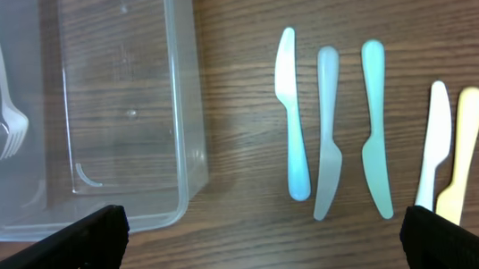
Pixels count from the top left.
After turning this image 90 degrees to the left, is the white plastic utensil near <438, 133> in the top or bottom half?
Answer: top
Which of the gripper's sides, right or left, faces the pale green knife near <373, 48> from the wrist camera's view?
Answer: right
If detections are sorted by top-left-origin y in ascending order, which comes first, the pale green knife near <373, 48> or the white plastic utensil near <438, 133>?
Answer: the pale green knife
